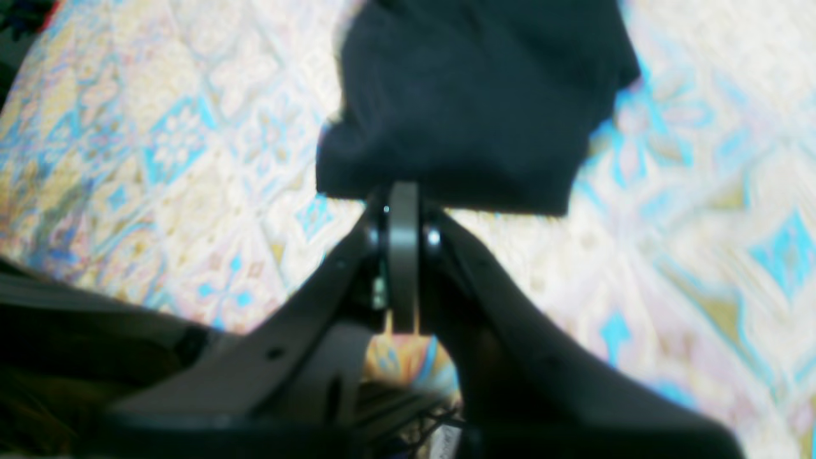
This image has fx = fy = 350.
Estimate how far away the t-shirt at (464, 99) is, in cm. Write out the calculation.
Real size ≈ 18.7 cm
Endpoints: (344, 92), (613, 109)
Size in the image = sqrt((613 - 344)^2 + (109 - 92)^2) = 270 px
Distance from the camera = focal length * real size / size in the image = 350 * 18.7 / 270 = 24.2 cm
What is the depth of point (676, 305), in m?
0.164
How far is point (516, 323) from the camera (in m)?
0.064
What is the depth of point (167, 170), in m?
0.336
